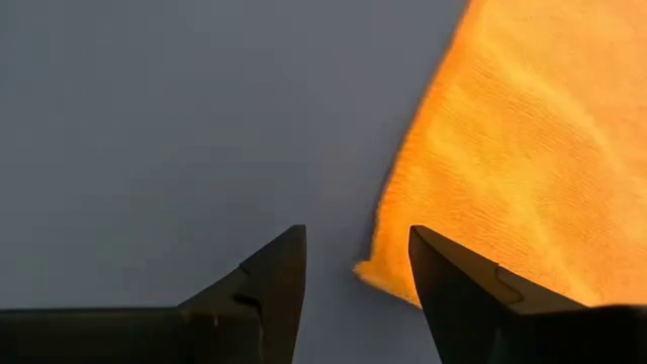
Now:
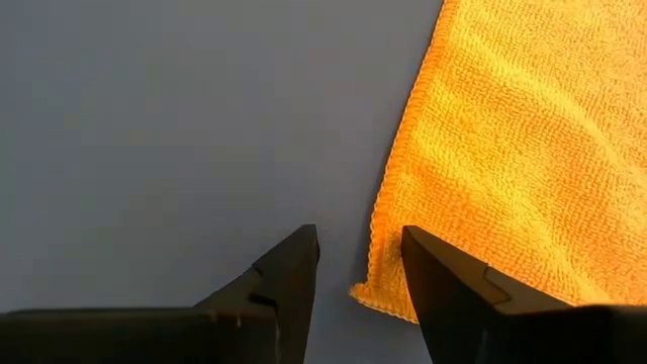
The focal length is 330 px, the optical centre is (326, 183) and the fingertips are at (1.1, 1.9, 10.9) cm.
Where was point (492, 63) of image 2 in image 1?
[508, 69]
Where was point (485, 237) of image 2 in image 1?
[485, 231]
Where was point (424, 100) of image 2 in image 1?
[438, 100]
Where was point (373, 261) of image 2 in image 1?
[378, 243]
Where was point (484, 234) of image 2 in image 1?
[484, 228]
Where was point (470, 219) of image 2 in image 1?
[472, 214]
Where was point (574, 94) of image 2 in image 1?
[586, 104]
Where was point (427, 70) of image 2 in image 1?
[444, 71]
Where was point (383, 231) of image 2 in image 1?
[389, 217]
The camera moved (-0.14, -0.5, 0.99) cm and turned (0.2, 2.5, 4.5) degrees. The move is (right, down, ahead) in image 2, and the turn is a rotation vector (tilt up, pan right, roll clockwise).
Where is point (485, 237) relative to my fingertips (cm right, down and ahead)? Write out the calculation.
Match in image 1: (485, 231)
Lens distortion: small
With the camera's turn undone = (485, 231) rotated by (-0.2, -2.5, -4.5) degrees = (471, 219)
Shift in y = 219 - 237 = -18 px
Pixels from centre = 219 - 183 = 36 px
Depth = (focal length * move down - pixels from centre * move ahead) / shift = (330 * (-0.5) - 36 * 0.99) / (-18) = (-165 - 35.64) / (-18) = -200.64 / (-18) = 11.1 cm
Right of the camera = (x - centre x) * depth / focal length = (485 - 326) * 11.1 / 330 = 5.3 cm
Down from the camera = (y - centre y) * depth / focal length = (237 - 183) * 11.1 / 330 = 1.8 cm
Offset = (right, down, depth) - fingertips = (5.3, 1.8, 11.1) - (1.1, 1.9, 10.9) = (4.2, -0.1, 0.2) cm
Would closing now pinch that exact spot? maybe
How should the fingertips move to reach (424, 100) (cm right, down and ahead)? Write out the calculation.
Match in image 1: (438, 100)
Lens distortion: small
With the camera's turn undone = (438, 100) rotated by (-0.2, -2.5, -4.5) degrees = (415, 94)
Shift in x = 415 - 424 = -9 px, too small to triangulate
Depth ≈ 12.5 cm
Right of the camera = (x - centre x) * depth / focal length = (424 - 326) * 12.5 / 330 = 3.7 cm
Down from the camera = (y - centre y) * depth / focal length = (100 - 183) * 12.5 / 330 = -3.1 cm
Offset = (right, down, depth) - fingertips = (3.7, -3.1, 12.5) - (1.1, 1.9, 10.9) = (2.6, -5.0, 1.6) cm
Would closing now pinch that exact spot? no
